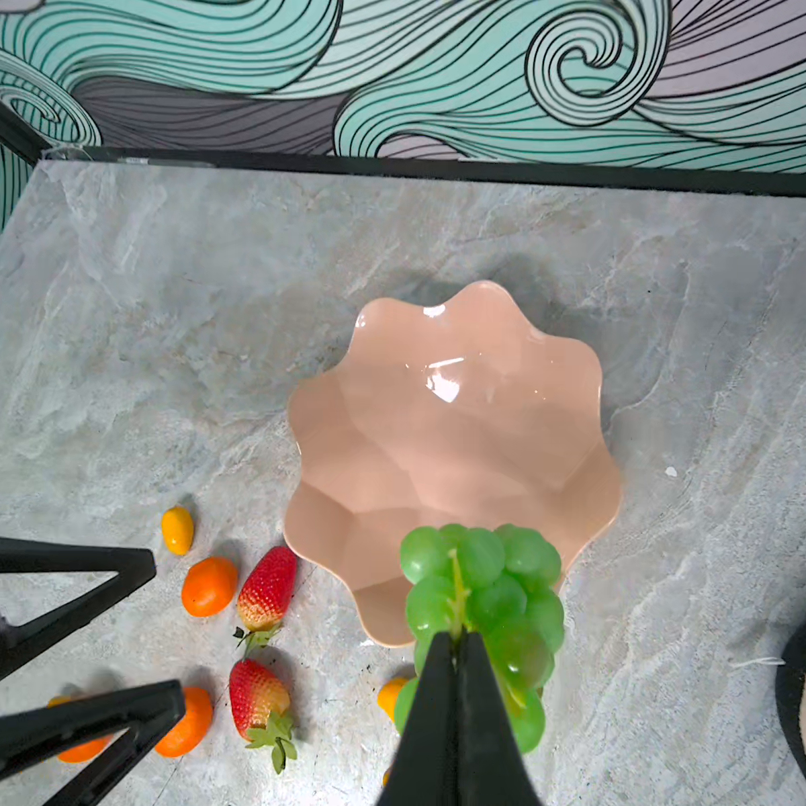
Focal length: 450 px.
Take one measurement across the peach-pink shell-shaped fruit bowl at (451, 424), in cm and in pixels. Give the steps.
True size ≈ 25.9 cm
Opposite edges: (284, 521), (601, 373)
Size in the image = √((601 - 284)² + (521 - 373)²) = 350 px
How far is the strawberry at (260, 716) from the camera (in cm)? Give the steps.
True size ≈ 3.8 cm
Opposite edges: (234, 720), (288, 713)
Size in the image = √((288 - 234)² + (720 - 713)²) = 54 px
Depth = focal length × true size / size in the image = 450 × 3.8 / 54 = 31.7 cm
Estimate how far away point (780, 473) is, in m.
0.352
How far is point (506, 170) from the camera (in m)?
0.495
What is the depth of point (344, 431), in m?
0.394
